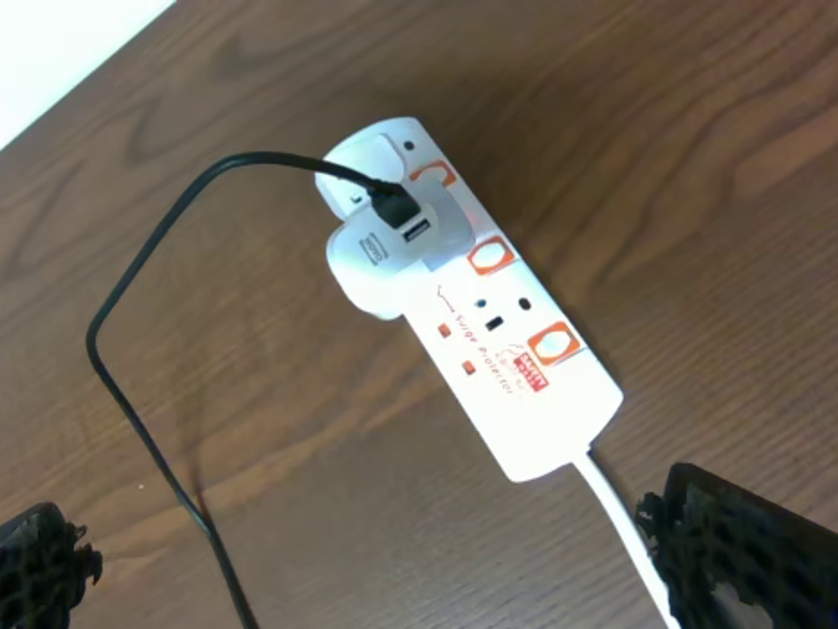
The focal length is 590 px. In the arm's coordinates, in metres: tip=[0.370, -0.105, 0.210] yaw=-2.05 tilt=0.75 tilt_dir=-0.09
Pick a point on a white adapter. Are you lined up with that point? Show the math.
White adapter: at (435, 271)
Going straight down, the gripper lands at: (491, 496)
Offset right in the image ≈ -0.015 m
Offset up in the image ≈ 0.102 m
Image right, in the arm's axes = (cos(yaw), sin(yaw)) = (cos(-2.05), sin(-2.05)) = (-0.461, -0.887)
Image up, in the arm's axes = (-sin(yaw), cos(yaw)) = (0.887, -0.461)
Move = offset right × image right + offset up × image up = -0.015 × (-0.461, -0.887) + 0.102 × (0.887, -0.461) = (0.097, -0.034) m
Goal = tip + move = (0.370, -0.105) + (0.097, -0.034) = (0.467, -0.139) m
Distance to move = √(0.097² + (-0.034)²) = 0.103 m
Lined up (within 0.02 m)? 0.103 ≥ 0.02, so no
